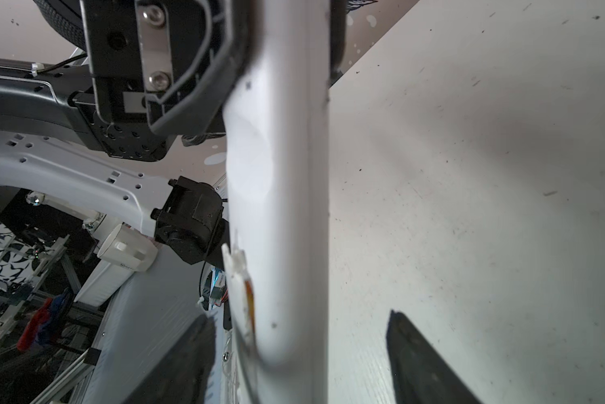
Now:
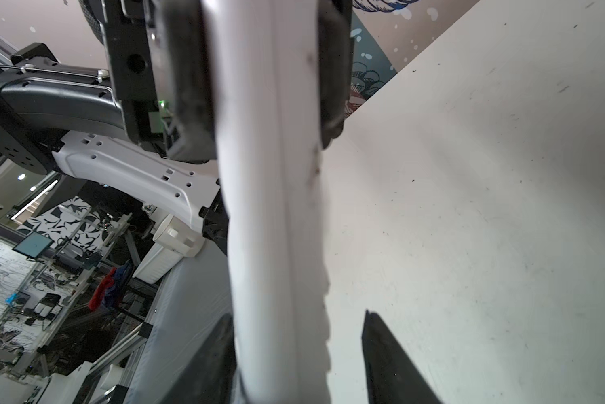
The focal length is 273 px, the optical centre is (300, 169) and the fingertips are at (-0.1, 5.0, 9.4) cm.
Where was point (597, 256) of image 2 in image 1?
[505, 215]
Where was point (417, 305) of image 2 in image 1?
[368, 279]
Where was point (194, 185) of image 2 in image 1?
[145, 187]
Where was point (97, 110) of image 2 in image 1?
[31, 106]
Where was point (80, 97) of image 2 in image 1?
[8, 92]
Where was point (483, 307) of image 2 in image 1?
[421, 271]
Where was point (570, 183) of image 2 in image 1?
[484, 159]
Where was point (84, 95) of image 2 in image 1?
[14, 90]
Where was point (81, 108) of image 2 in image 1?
[9, 104]
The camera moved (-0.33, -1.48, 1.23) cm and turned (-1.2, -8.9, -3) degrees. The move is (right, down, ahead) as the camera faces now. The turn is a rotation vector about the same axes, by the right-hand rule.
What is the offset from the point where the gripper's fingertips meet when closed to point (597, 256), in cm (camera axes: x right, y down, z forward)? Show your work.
In image 1: (505, 215)
Lens distortion: small
Without the rotation = (505, 215) rotated by (1.2, 8.9, 3) degrees = (577, 229)
Parallax in y = 229 - 256 = -27 px
Pixels from centre = 229 - 169 = 60 px
Depth = (focal length * move down - pixels from centre * move ahead) / parallax = (273 * (-1.48) - 60 * 1.23) / (-27) = (-404.04 - 73.8) / (-27) = -477.84 / (-27) = 17.7 cm
Right of the camera ≈ 19.4 cm
Down from the camera ≈ 5.3 cm
From the fingertips = (right, down, depth) - fingertips = (19.4, 5.3, 17.7) - (-0.1, 5.0, 9.4) = (19.5, 0.3, 8.3) cm
Between the fingers? no
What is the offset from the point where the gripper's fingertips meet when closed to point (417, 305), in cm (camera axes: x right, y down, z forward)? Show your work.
In image 1: (368, 279)
Lens distortion: small
Without the rotation = (368, 279) rotated by (1.2, 8.9, 3) degrees = (408, 283)
Parallax in y = 283 - 305 = -22 px
Pixels from centre = 283 - 169 = 114 px
Depth = (focal length * move down - pixels from centre * move ahead) / parallax = (273 * (-1.48) - 114 * 1.23) / (-22) = (-404.04 - 140.22) / (-22) = -544.26 / (-22) = 24.7 cm
Right of the camera ≈ 10.6 cm
Down from the camera ≈ 11.5 cm
From the fingertips = (right, down, depth) - fingertips = (10.6, 11.5, 24.7) - (-0.1, 5.0, 9.4) = (10.7, 6.5, 15.3) cm
Between the fingers? no
